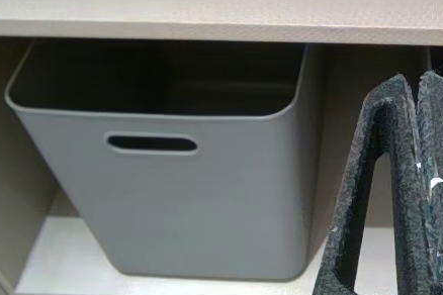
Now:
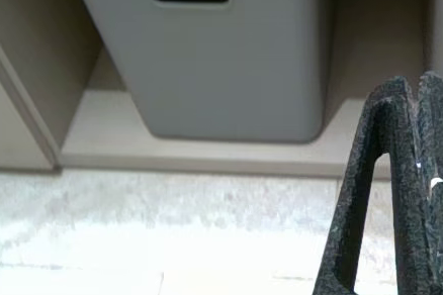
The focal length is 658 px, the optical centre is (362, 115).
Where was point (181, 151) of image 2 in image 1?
[150, 290]
